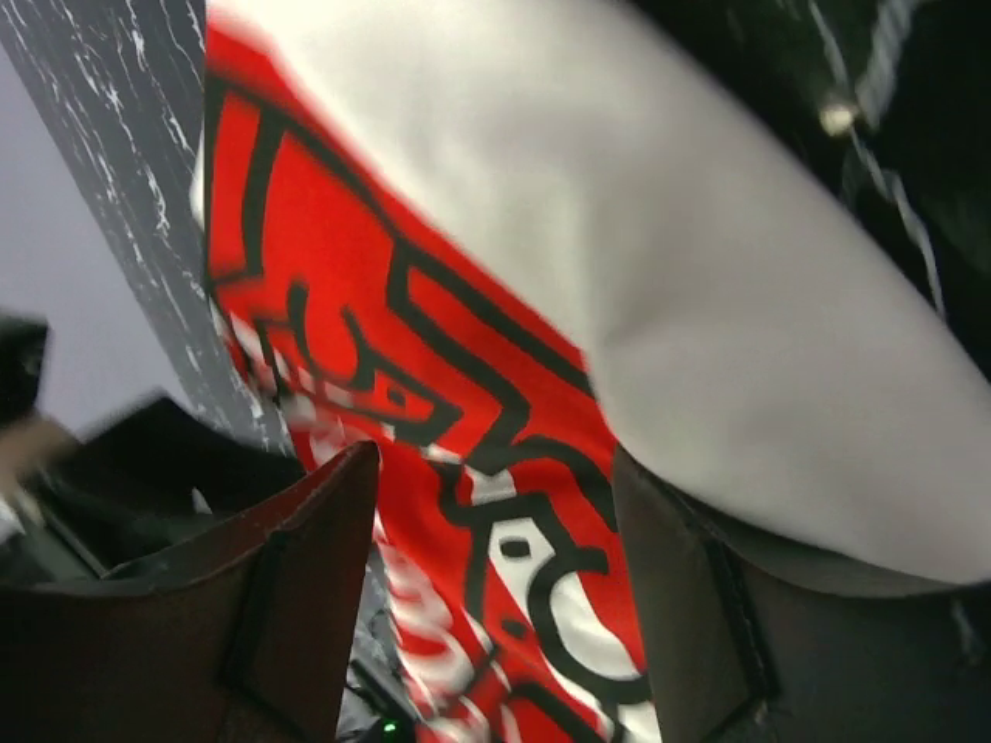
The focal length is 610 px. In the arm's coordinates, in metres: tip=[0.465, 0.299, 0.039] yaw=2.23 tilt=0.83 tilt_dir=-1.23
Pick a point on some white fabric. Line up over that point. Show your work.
White fabric: at (771, 370)
Spot straight below the gripper: (537, 428)
Gap right in the picture: about 0.053 m
Gap up in the picture: about 0.047 m
Picture right, in the arm's axes = (cos(yaw), sin(yaw)) = (cos(2.23), sin(2.23)) = (-0.612, 0.790)
Picture up, in the arm's axes = (-sin(yaw), cos(yaw)) = (-0.790, -0.612)
Move = gap right * picture right + gap up * picture up = 0.053 * (-0.612, 0.790) + 0.047 * (-0.790, -0.612) = (-0.070, 0.013) m
New position = tip + move = (0.465, 0.299) + (-0.070, 0.013) = (0.395, 0.312) m
Distance to move = sqrt((-0.070)^2 + 0.013^2) = 0.071 m
Lined up before moving (within 0.02 m)? 0.071 >= 0.02, so no
